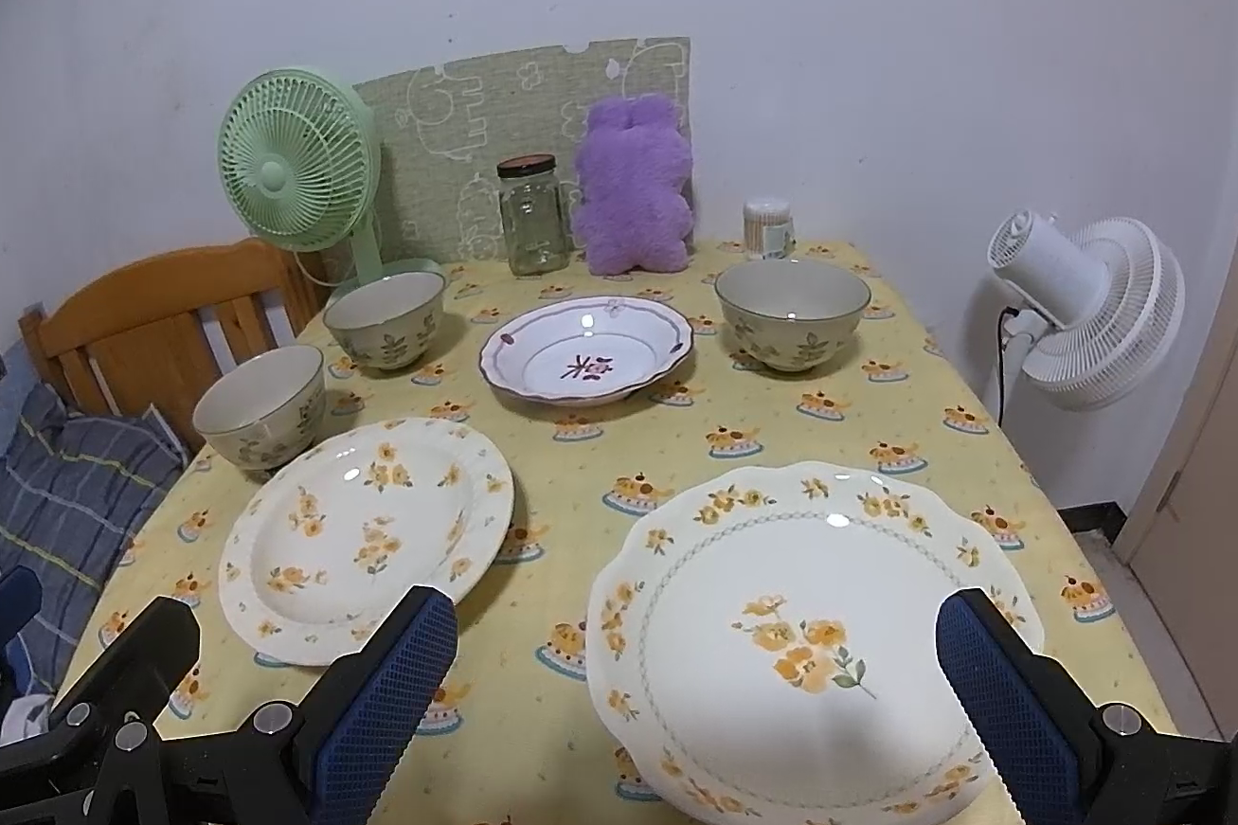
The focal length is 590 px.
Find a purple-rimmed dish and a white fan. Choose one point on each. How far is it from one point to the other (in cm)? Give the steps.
Purple-rimmed dish: at (575, 353), depth ~ 50.6 cm
White fan: at (1102, 293), depth ~ 60.0 cm
Offset across the image ~ 63.4 cm
Depth offset = 60.0 - 50.6 = 9.4 cm
Total distance = sqrt(offset across the image**2 + depth offset**2) = sqrt(63.4**2 + 9.4**2) = 64.1 cm
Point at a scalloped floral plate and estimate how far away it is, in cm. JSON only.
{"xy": [764, 670], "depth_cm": 25.7}
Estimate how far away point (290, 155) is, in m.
0.43
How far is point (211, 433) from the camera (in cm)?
31.4
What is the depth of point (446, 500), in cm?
34.6
